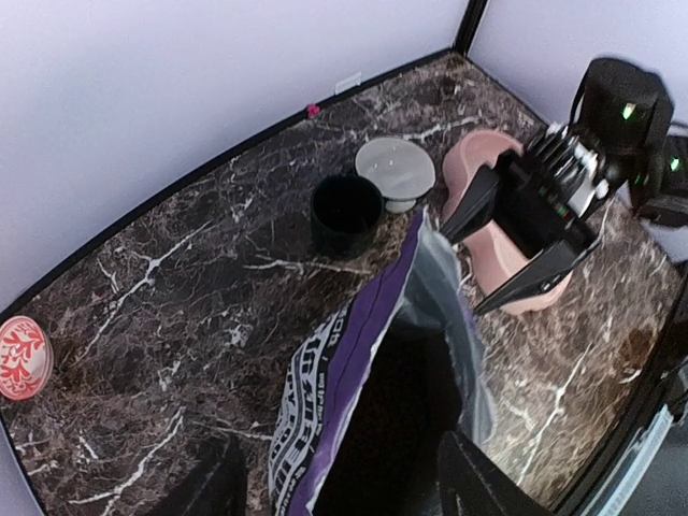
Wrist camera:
Who's farther from the camera here, the spot at pixel (304, 53) or the spot at pixel (232, 496)?
the spot at pixel (304, 53)
Please tell me the depth of the spot at pixel (19, 307) as seen from the camera.
43.3 cm
Distance to the spot at pixel (626, 418) exceeds distance to the spot at pixel (527, 238) by how much?
14.8 cm
The spot at pixel (624, 405) is less than 100 cm from camera, true? Write 1 for yes and 0 for no.
1
What is the distance between the camera and the spot at pixel (140, 253)?
48.2 cm
how far is the spot at pixel (624, 405) from the spot at pixel (232, 496) in real life
62.3 cm
